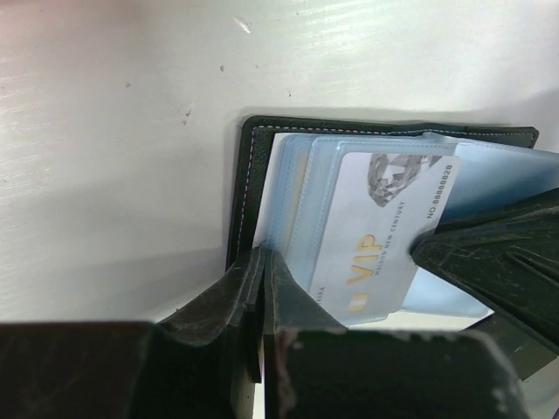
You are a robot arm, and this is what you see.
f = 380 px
(1) How far is pixel (244, 66) beyond pixel (84, 26) as seen from the camera in millimetres? Just the number.
Solution: 23
(2) Between pixel (341, 79) and pixel (63, 93), which is at greater depth?
Solution: pixel (341, 79)
(3) I'd like to know the distance between pixel (63, 93) and pixel (244, 66). Report lengths in millimetres. Just the number.
Solution: 52
(4) Of the two, pixel (144, 145) and pixel (403, 164), which is closest to the camera?
Solution: pixel (144, 145)
(5) Would pixel (311, 133) be more than 80 mm from the camera in this shot?
Solution: yes
(6) Calculate the distance from pixel (311, 133) to pixel (341, 79). Report lengths in millimetres. Just the number.
Solution: 23
(7) Find the real distance, not the image one, between pixel (84, 26) and pixel (403, 164). Report lengths in millimetres. Just the number.
Solution: 113
